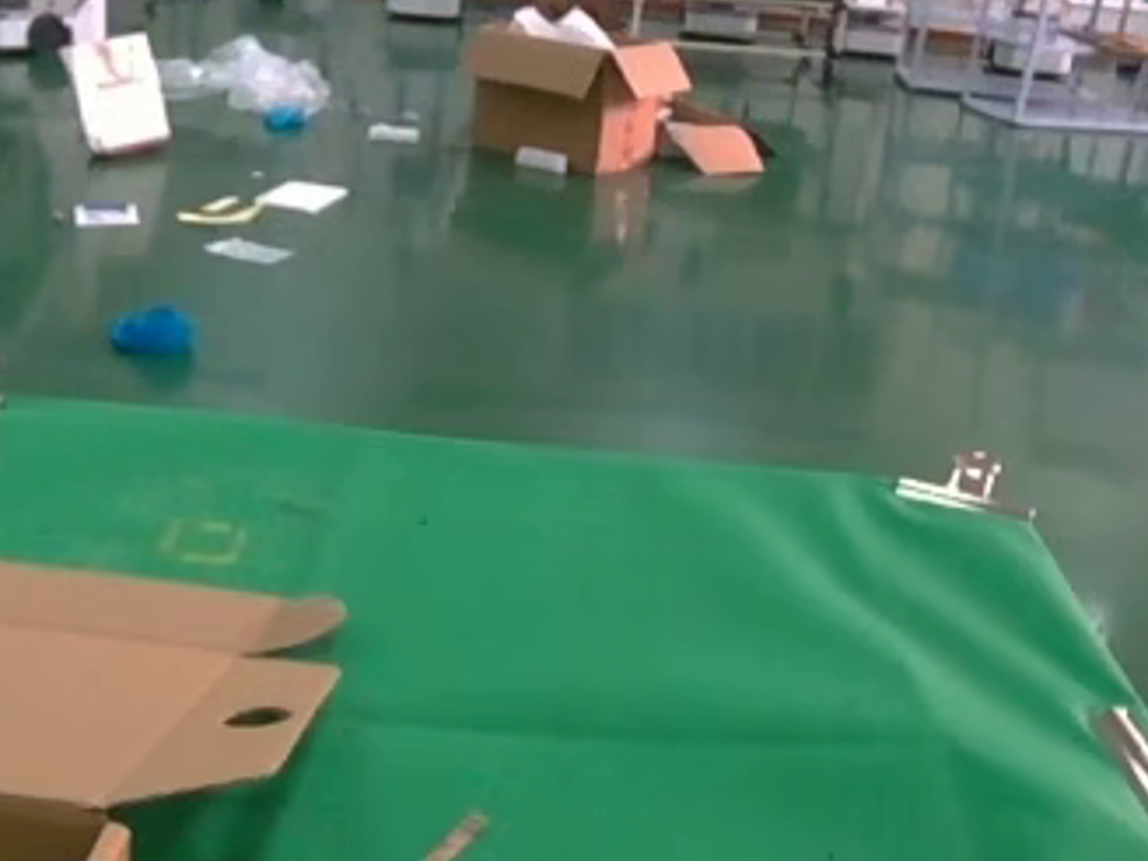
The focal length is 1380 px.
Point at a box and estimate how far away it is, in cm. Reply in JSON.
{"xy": [561, 99], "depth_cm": 433.3}
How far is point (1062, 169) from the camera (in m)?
5.025
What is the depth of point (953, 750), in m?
0.558
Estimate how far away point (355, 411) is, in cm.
262.1
